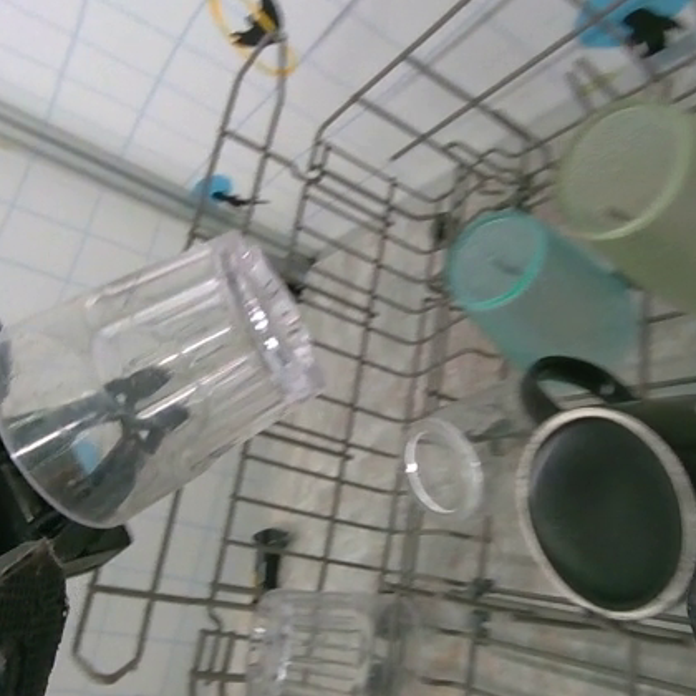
Query: Please estimate how far the pale green tumbler near [691, 209] lies ahead of the gripper tips along its pointing axis.
[A] 16.6 centimeters
[B] 28.8 centimeters
Result: [A]
Query: How far laterally do the gripper fingers have to travel to be aligned with the teal tumbler near [529, 287]?
[A] right 7.5 centimeters
[B] left 7.5 centimeters
Result: [A]
Query: Tell me which way, left or right, the TCP should go for the black mug.
[A] left
[B] right
Result: [B]
Query: How far does the TCP still need to travel forward to reach the level of the teal tumbler near [529, 287]?
[A] 21.6 centimeters
[B] 44.3 centimeters
Result: [A]
Query: Checking alignment with the pale green tumbler near [691, 209]: does the arm go left or right?
[A] left
[B] right
Result: [B]
Query: Distance of the black mug from the lens?
[A] 16.0 centimeters
[B] 52.5 centimeters
[C] 23.8 centimeters
[D] 35.3 centimeters
Result: [C]
Query: End effector frame, image vertical: up or down toward the pale green tumbler near [691, 209]?
[A] down
[B] up
Result: [B]
